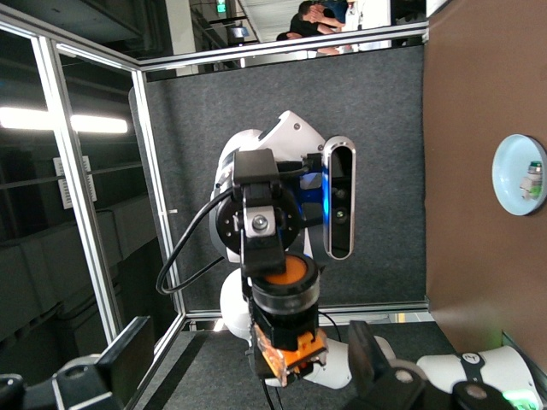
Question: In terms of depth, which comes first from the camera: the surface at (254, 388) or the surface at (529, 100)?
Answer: The surface at (529, 100), by the look of it.

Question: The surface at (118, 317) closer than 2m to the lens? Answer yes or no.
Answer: yes

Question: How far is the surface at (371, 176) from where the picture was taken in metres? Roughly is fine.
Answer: About 1.4m from the camera.

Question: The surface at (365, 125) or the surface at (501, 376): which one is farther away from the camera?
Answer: My answer is the surface at (365, 125).

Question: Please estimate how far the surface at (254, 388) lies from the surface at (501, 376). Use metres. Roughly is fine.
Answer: 0.8m or so.

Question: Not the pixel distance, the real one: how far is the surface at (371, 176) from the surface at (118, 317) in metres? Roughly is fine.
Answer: It's about 1.1m.

